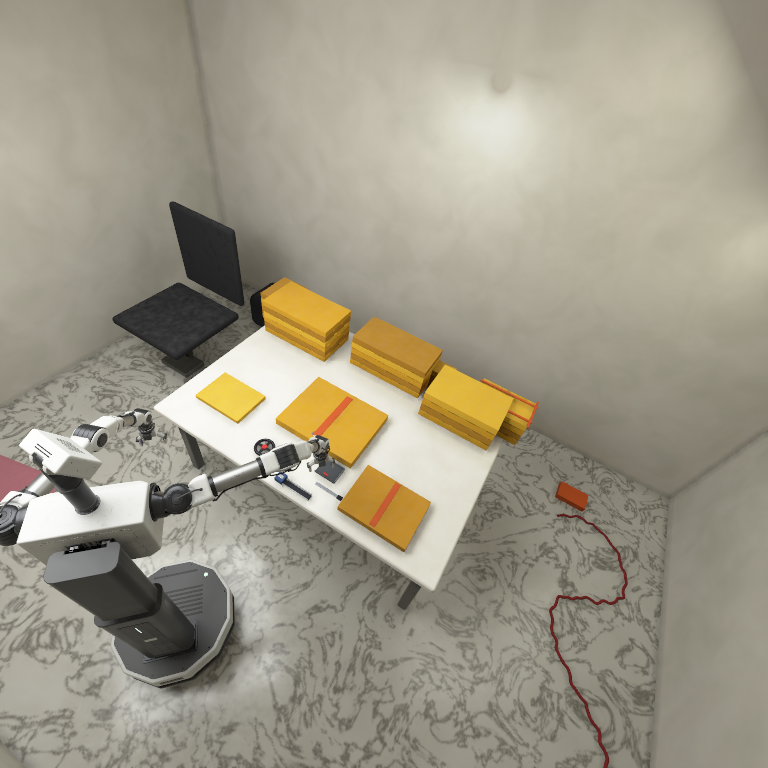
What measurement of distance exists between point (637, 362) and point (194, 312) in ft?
10.905

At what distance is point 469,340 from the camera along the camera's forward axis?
338.4 cm

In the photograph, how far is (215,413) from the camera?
2404mm

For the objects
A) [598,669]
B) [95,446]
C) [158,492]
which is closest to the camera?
[158,492]

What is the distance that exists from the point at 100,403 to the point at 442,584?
2.879m

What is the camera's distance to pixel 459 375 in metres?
2.598

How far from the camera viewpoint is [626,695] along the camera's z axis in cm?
236.4

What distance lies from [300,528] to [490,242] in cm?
233.6

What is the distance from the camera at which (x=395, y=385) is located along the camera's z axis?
2737mm

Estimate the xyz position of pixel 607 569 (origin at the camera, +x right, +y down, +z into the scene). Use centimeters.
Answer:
(156.7, 130.0, 285.6)

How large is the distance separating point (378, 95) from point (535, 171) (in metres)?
1.112

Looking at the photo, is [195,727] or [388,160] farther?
[388,160]

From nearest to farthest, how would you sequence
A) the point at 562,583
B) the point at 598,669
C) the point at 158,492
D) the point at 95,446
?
1. the point at 158,492
2. the point at 95,446
3. the point at 598,669
4. the point at 562,583

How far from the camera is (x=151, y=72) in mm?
2865

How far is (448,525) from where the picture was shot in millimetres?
2143

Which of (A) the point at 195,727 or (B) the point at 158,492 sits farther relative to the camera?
(A) the point at 195,727

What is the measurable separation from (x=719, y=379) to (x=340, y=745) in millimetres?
3030

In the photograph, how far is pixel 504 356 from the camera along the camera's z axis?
3303mm

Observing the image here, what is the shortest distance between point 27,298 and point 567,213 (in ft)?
11.942

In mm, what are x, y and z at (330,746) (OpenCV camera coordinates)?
(-268, 1813, 2038)

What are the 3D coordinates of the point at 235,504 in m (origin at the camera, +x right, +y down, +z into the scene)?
(-1.017, 0.825, 2.791)

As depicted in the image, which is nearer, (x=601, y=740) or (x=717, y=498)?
(x=601, y=740)

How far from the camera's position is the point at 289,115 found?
9.797ft
